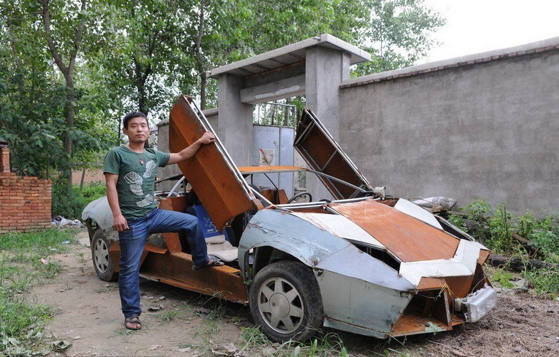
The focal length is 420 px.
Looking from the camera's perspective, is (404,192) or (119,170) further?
(404,192)

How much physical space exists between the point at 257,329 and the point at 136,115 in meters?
2.14

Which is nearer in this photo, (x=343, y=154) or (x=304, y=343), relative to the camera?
(x=304, y=343)

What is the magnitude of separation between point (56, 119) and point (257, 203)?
9.73 meters

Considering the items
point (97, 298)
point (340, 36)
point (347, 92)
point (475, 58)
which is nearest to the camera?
point (97, 298)

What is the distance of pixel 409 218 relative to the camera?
3922mm

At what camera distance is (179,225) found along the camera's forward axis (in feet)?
12.7

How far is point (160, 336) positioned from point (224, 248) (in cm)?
140

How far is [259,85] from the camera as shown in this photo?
1045 cm

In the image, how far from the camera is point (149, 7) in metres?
15.0

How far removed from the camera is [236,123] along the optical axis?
36.0 feet

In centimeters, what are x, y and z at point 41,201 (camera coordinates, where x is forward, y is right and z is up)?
(1022, -574, -56)

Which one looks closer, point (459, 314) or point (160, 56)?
point (459, 314)

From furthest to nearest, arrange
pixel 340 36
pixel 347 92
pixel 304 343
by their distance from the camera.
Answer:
pixel 340 36 > pixel 347 92 > pixel 304 343

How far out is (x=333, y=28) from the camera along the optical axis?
17938 millimetres

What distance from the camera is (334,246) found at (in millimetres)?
3010

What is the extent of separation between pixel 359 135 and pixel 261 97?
3.06m

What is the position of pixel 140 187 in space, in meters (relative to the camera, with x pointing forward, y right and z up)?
(3.72, -1.22, -0.08)

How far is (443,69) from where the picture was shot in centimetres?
714

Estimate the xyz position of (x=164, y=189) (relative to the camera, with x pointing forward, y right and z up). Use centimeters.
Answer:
(1284, -348, -32)

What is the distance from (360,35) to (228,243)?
18.0 m

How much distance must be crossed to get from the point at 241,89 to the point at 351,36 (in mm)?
8698

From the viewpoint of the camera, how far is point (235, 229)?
451 cm
